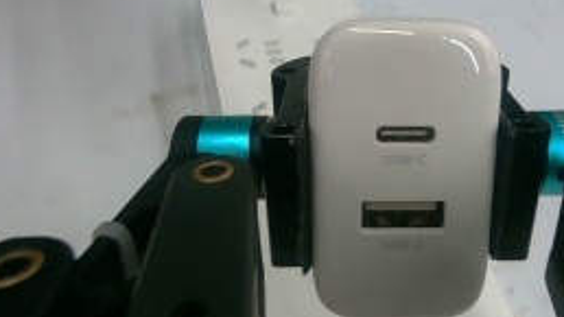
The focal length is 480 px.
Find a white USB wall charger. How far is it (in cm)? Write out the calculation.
Position in the image: (403, 73)
Endpoints: (313, 169), (492, 169)
Size in the image = 492 - 313 = 179 px
Physical size ≈ 3.1 cm
Depth = focal length · physical size / size in the image = 480 · 3.1 / 179 = 8.3 cm
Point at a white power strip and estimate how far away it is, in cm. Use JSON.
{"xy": [267, 18], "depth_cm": 24.9}
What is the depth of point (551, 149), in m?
0.08
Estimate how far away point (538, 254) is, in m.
0.23
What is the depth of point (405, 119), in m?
0.08
